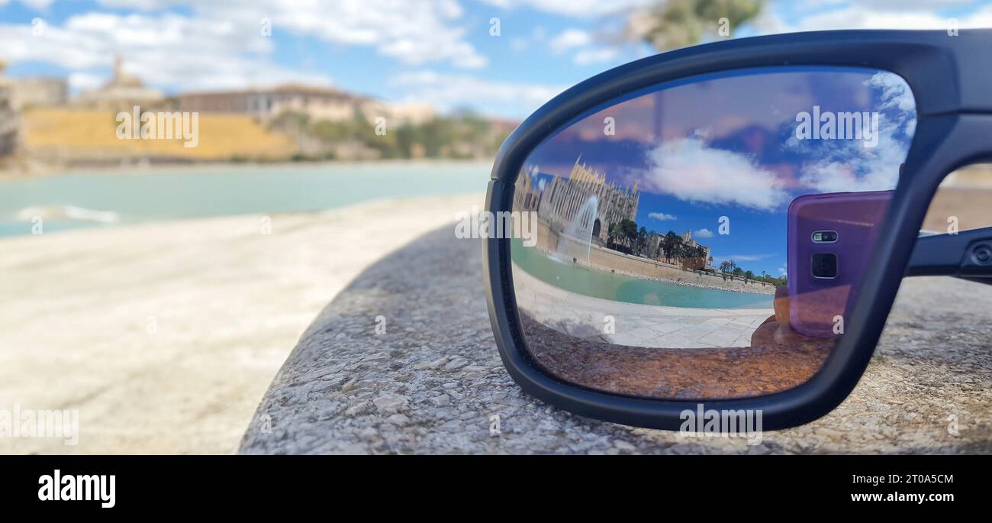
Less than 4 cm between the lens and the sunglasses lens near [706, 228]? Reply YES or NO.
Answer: NO
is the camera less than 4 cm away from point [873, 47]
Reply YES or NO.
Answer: NO
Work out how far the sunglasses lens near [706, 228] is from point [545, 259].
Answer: Approx. 2.3 cm
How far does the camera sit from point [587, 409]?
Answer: Approx. 8.9 cm
